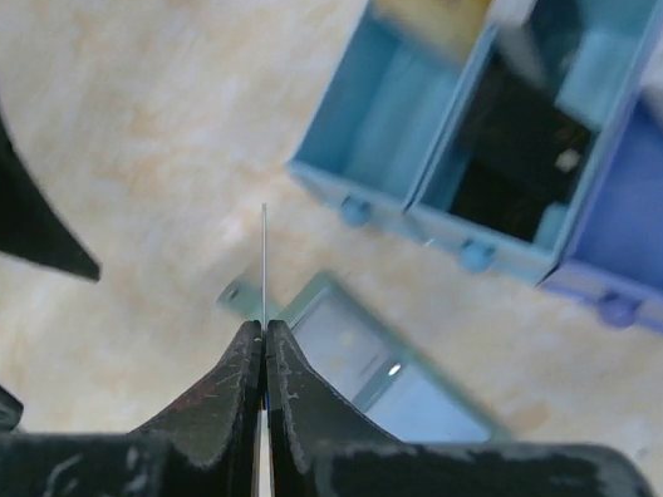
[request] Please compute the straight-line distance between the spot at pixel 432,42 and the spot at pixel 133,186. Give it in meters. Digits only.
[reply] 0.247
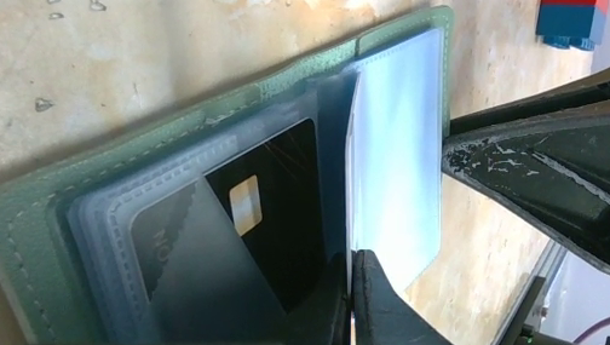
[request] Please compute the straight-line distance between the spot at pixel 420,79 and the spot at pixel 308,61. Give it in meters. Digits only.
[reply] 0.059
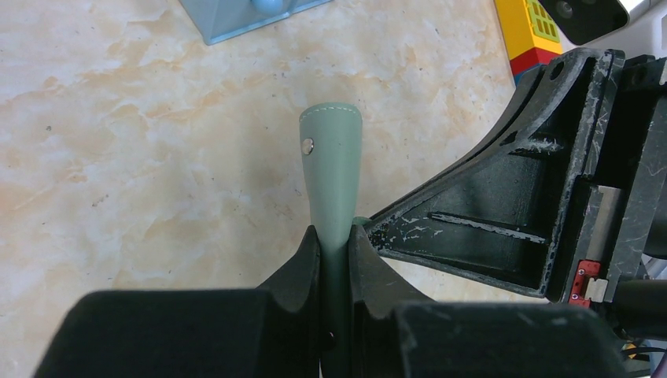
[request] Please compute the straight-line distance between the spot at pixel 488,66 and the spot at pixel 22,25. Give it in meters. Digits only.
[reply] 0.398
